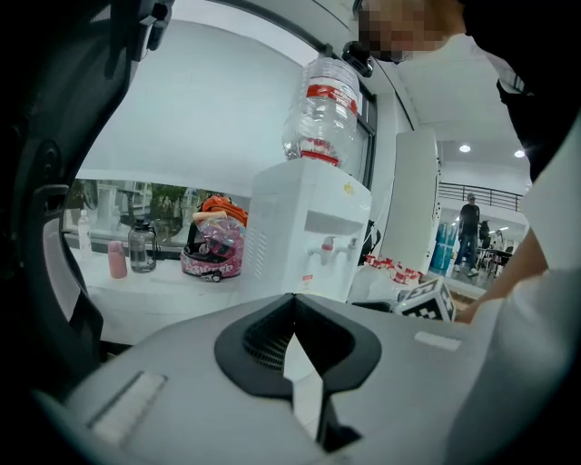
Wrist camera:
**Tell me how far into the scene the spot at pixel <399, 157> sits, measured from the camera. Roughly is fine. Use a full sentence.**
The spot at pixel <399, 157> sits 106 cm from the camera.

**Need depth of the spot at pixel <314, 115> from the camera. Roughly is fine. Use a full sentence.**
Looking through the camera, the spot at pixel <314, 115> is about 31 cm away.

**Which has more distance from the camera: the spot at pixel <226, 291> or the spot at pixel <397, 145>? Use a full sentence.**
As for the spot at pixel <397, 145> and the spot at pixel <226, 291>, the farther away is the spot at pixel <397, 145>.

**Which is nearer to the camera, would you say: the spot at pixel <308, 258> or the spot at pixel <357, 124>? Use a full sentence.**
From the camera's viewpoint, the closer of the spot at pixel <308, 258> and the spot at pixel <357, 124> is the spot at pixel <308, 258>.

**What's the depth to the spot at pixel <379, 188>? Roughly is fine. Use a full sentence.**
The spot at pixel <379, 188> is at a depth of 124 cm.

